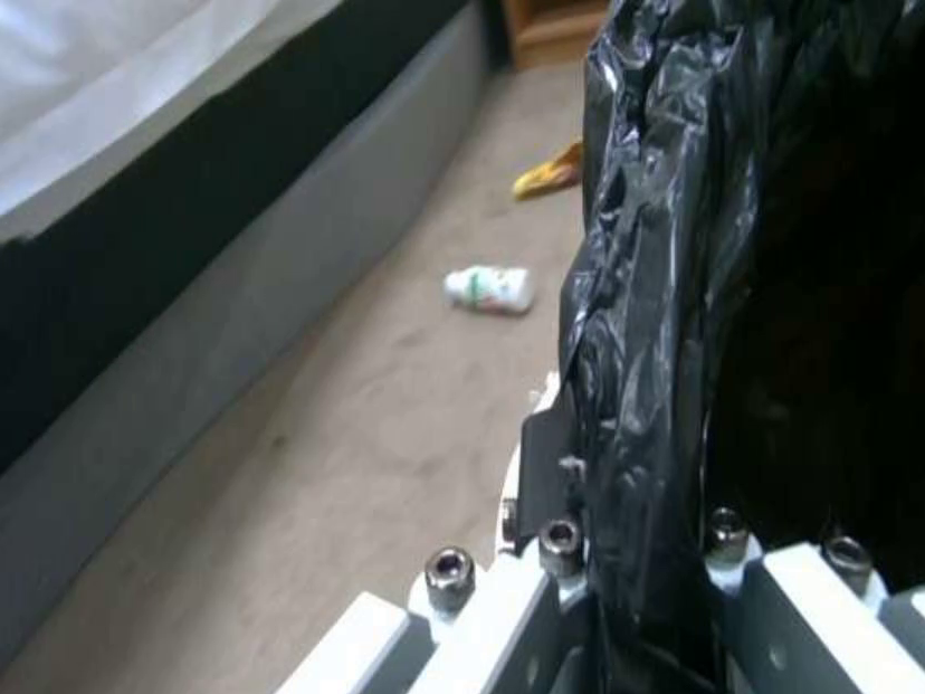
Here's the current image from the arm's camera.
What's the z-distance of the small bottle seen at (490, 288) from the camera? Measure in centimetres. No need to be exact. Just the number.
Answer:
79
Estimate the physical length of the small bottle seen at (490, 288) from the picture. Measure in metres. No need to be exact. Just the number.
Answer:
0.14
